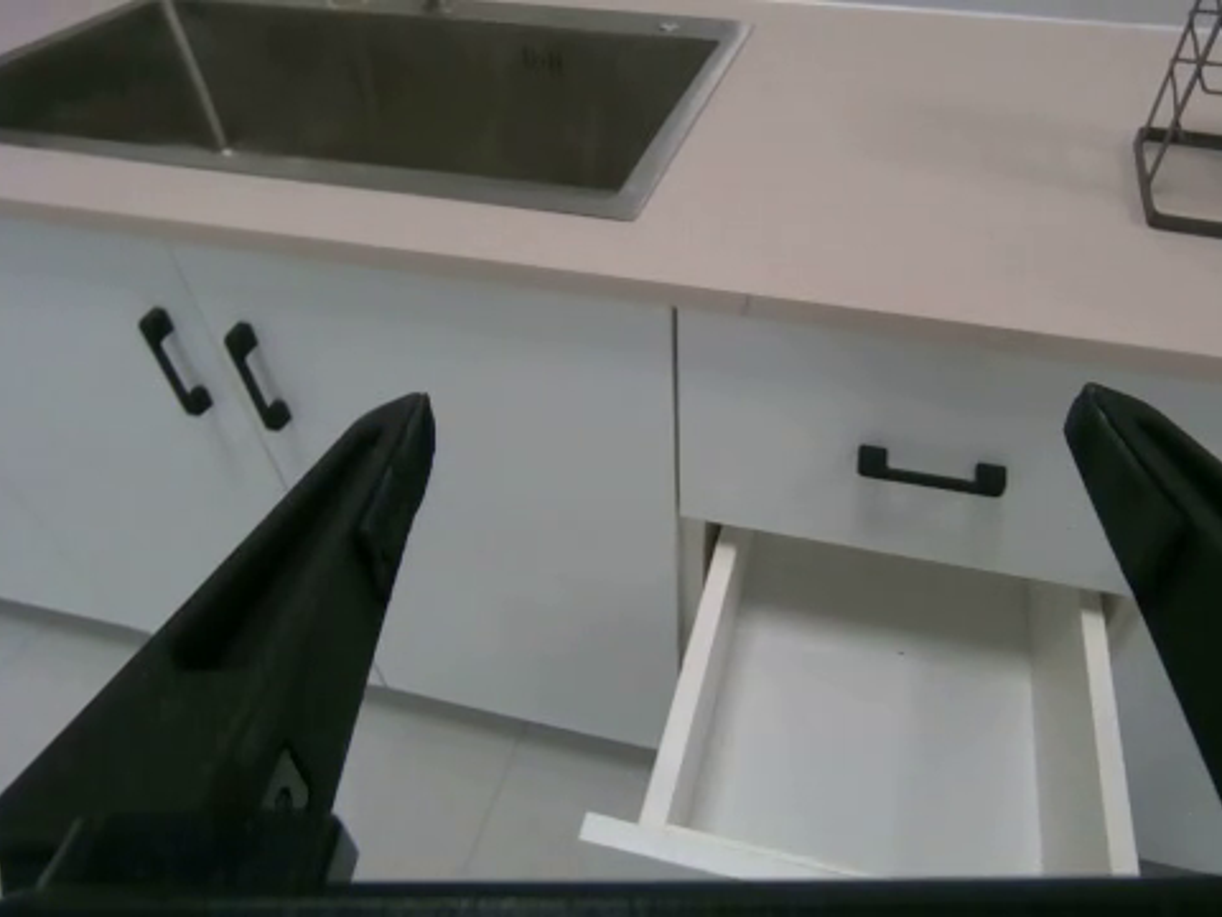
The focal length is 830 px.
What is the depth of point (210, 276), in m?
0.610
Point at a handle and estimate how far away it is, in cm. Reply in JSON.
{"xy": [986, 485], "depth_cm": 57.6}
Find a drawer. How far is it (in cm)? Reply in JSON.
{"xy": [889, 742], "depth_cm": 74.2}
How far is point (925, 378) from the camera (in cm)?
54.3
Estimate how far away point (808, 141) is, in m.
0.671
